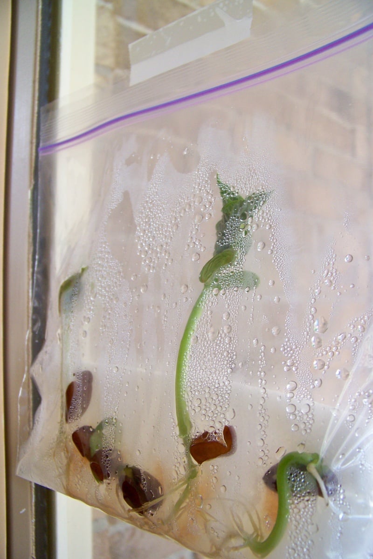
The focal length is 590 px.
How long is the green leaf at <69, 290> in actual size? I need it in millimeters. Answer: 21 millimeters
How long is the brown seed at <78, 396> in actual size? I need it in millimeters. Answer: 21 millimeters
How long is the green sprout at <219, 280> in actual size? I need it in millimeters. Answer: 103 millimeters
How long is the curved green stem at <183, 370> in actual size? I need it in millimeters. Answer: 58 millimeters
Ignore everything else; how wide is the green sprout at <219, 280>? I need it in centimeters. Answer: 1.8 centimeters
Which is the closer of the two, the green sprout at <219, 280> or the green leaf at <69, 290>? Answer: The green sprout
